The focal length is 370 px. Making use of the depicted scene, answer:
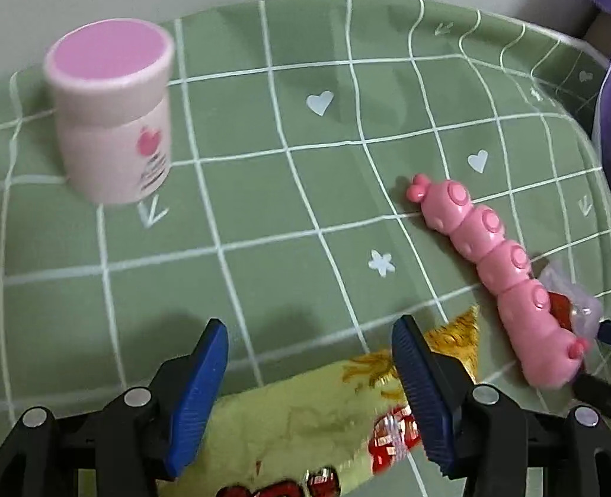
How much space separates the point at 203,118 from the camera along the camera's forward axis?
0.568ft

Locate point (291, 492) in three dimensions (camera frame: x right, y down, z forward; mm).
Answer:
(-4, 69, 87)

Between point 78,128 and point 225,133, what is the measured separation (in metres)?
0.08

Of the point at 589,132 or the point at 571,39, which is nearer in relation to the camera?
the point at 571,39

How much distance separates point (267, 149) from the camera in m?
0.18

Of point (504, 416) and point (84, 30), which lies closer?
point (504, 416)

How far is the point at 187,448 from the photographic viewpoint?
0.07 m

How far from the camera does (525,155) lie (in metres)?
0.21

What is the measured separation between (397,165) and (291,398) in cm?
14.5

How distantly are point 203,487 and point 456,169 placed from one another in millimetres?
206

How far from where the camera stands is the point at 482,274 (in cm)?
17.8

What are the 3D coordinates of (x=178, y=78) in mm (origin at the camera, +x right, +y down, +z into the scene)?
(-65, -87, 165)

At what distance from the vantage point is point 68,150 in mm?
112

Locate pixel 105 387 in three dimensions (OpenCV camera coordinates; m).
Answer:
(-0.069, 0.049, 0.106)

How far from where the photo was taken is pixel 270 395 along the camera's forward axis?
108 millimetres

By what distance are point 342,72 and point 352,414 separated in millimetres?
171

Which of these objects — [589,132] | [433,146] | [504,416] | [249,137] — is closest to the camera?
[504,416]

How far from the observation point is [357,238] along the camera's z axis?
0.569ft

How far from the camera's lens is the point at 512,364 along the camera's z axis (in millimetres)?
166

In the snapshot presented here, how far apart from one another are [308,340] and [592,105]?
0.37 meters

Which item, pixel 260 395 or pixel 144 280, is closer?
pixel 260 395

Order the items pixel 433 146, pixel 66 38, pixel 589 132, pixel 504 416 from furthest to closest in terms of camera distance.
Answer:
pixel 589 132 > pixel 433 146 > pixel 66 38 > pixel 504 416

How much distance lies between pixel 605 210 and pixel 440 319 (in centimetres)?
18.5
